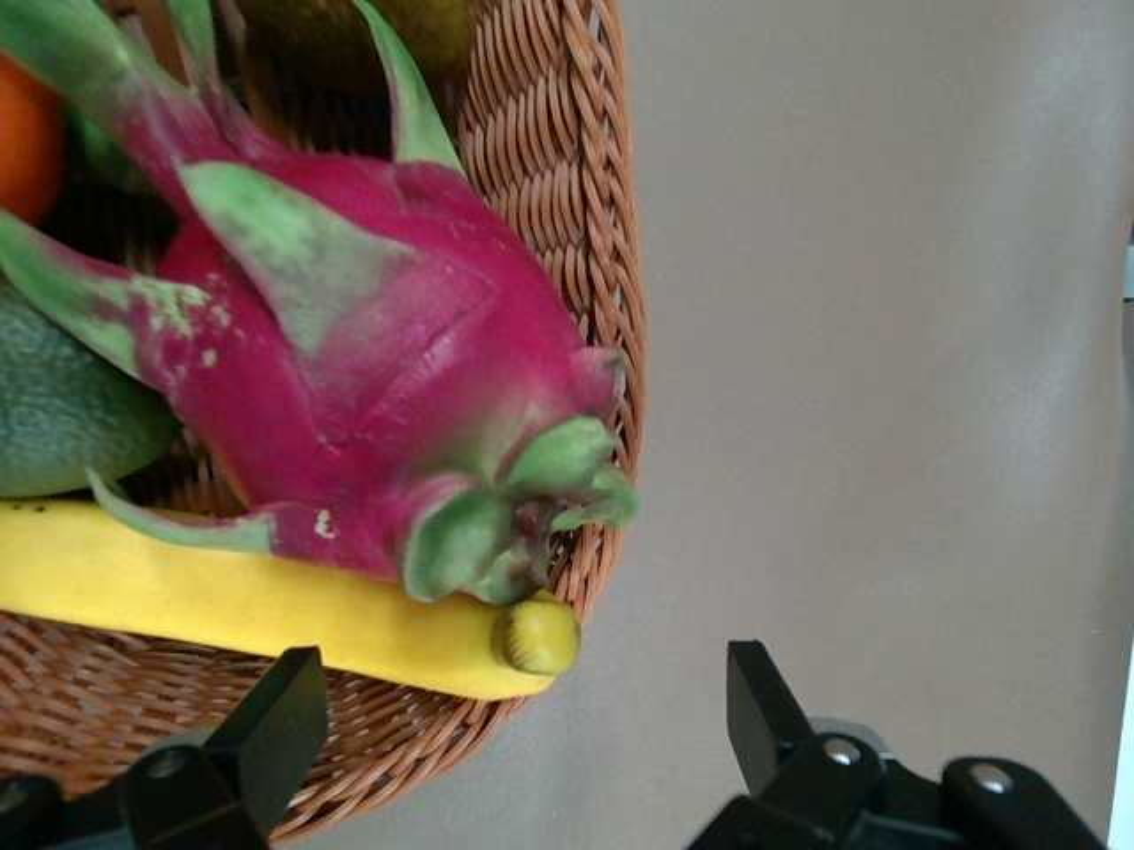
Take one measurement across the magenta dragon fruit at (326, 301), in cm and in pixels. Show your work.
True size ~ 12.2 cm
Endpoints: (32, 301), (560, 301)
Size in the image = 560 - 32 = 528 px
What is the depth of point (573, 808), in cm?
29.4
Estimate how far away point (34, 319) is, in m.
0.166
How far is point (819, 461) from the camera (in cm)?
29.7
